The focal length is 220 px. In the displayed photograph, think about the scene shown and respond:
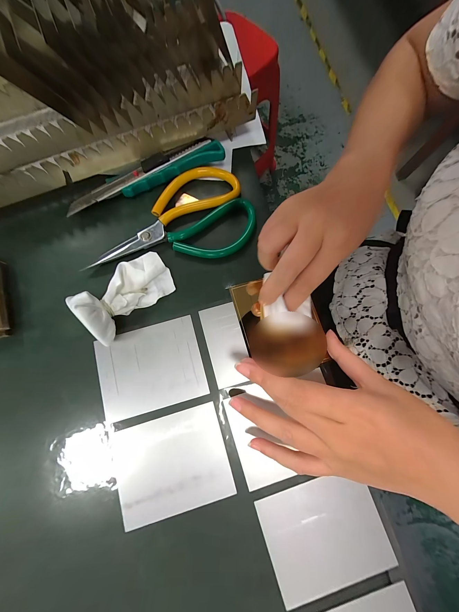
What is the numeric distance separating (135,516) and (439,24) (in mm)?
488

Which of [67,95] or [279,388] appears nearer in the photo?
[279,388]

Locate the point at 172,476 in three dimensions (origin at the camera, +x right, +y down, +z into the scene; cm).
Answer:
(-5.2, 15.4, 20.3)

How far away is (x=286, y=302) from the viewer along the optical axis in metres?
0.195

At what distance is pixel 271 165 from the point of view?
43.55 inches

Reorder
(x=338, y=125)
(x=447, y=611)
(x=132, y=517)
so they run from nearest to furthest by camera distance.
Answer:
(x=132, y=517) < (x=447, y=611) < (x=338, y=125)

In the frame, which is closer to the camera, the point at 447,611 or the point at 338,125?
the point at 447,611

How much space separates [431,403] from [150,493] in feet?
1.035

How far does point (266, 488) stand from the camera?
198mm

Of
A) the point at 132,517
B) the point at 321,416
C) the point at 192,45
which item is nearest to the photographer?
the point at 321,416

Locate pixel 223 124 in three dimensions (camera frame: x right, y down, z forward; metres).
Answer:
(-0.006, -0.200, 0.248)

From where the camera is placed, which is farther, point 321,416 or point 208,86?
point 208,86

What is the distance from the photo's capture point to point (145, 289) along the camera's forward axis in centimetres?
23.3

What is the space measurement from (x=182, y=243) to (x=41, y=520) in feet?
0.970

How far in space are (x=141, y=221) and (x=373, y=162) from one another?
0.239 m

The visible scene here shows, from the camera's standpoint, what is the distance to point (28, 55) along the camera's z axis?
167 mm

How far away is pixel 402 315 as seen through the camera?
10.55 inches

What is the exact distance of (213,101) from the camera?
261 millimetres

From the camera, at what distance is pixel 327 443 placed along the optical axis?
0.159 m

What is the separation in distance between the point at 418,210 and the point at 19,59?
0.343m

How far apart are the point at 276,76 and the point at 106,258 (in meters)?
0.909

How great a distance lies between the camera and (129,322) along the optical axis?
0.752 ft

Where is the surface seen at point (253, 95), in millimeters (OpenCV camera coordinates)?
(25, -219, 233)
